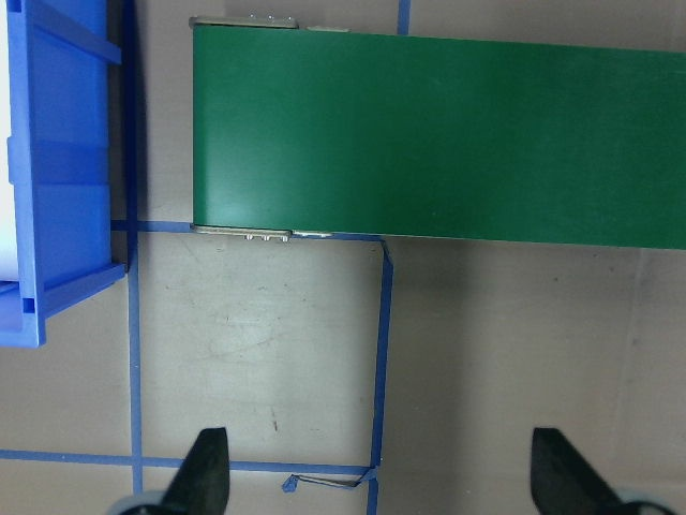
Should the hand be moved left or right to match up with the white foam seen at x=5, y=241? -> Left
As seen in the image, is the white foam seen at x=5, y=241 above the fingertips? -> Yes
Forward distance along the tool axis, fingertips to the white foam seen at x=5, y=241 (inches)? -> Roughly 11.0 in
